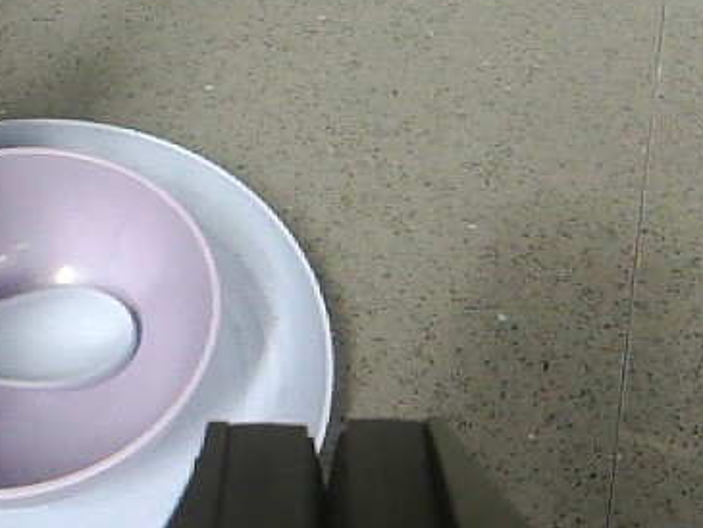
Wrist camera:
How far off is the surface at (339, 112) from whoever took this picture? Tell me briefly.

Depth: 473 mm.

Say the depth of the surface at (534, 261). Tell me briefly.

Maybe 436 mm.

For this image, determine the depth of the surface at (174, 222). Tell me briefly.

Depth: 350 mm.

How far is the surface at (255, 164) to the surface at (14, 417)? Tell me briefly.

161 mm

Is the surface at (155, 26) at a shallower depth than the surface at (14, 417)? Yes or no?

no

